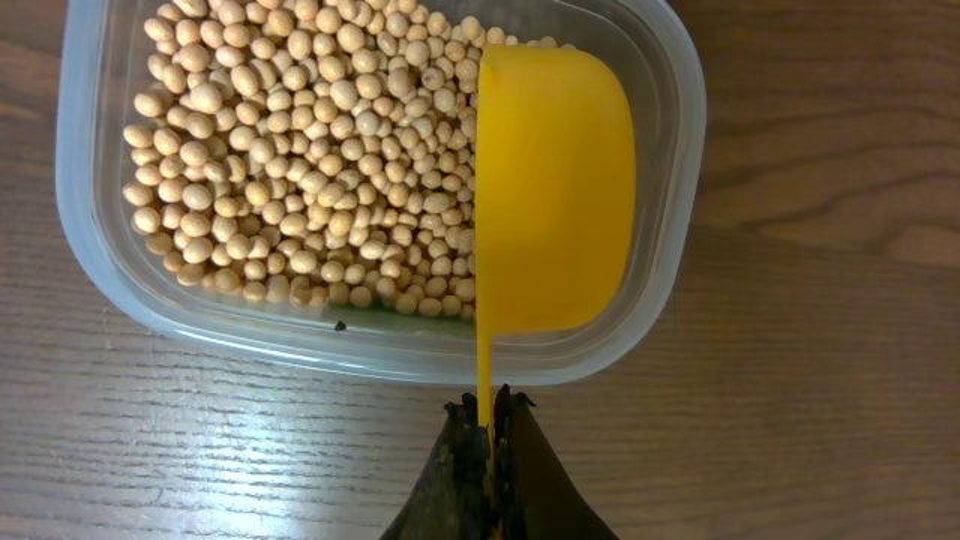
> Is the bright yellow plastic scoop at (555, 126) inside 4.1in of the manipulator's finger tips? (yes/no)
Yes.
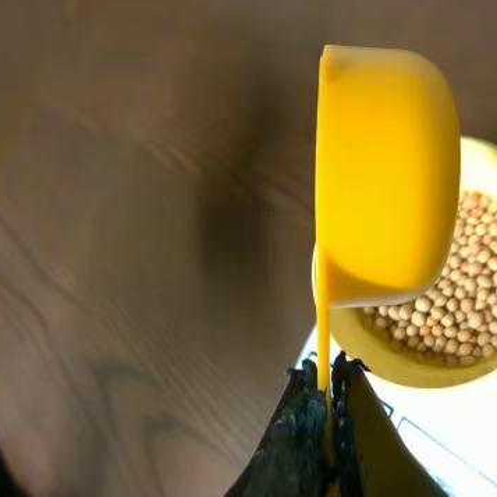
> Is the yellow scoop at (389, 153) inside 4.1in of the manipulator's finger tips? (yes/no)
Yes.
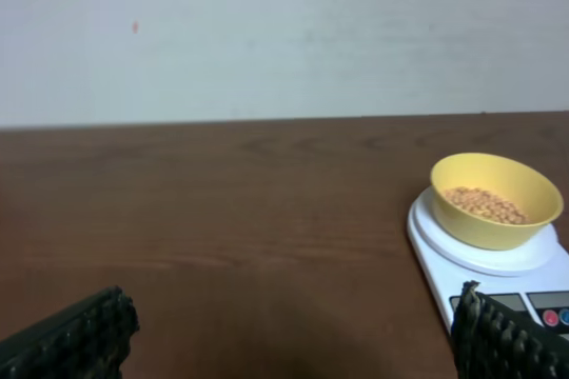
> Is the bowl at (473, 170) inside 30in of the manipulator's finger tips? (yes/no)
Yes.
